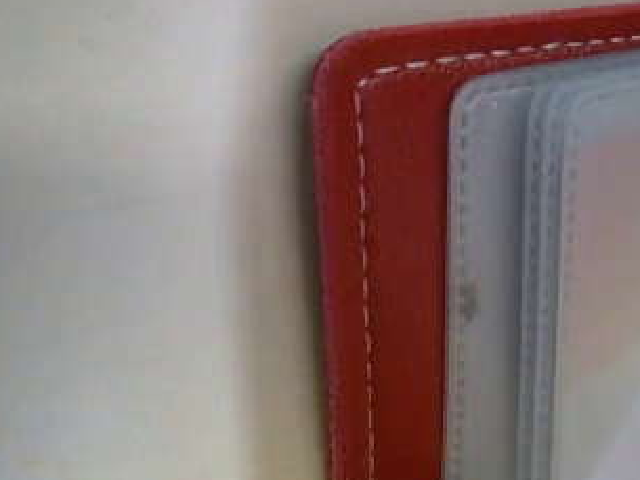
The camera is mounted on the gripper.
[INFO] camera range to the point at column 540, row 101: 75 mm
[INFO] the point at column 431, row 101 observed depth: 72 mm
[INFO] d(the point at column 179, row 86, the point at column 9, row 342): 24 mm
